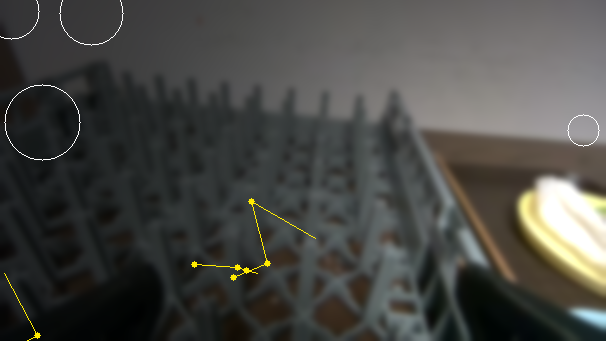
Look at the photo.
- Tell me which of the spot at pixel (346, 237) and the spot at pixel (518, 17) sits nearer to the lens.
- The spot at pixel (346, 237).
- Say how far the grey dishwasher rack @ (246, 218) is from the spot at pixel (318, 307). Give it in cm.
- Approx. 10 cm.
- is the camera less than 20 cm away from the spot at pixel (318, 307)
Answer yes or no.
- No.
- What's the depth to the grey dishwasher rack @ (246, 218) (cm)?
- Approx. 26 cm.
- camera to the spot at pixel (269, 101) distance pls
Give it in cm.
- Approx. 59 cm.
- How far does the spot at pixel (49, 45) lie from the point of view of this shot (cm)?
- Approx. 56 cm.
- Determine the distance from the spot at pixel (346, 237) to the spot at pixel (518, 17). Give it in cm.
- Approx. 49 cm.
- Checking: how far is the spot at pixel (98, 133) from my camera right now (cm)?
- Approx. 36 cm.
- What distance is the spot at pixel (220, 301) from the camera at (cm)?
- Approx. 25 cm.
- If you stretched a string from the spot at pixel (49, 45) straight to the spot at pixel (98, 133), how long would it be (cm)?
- Approx. 35 cm.
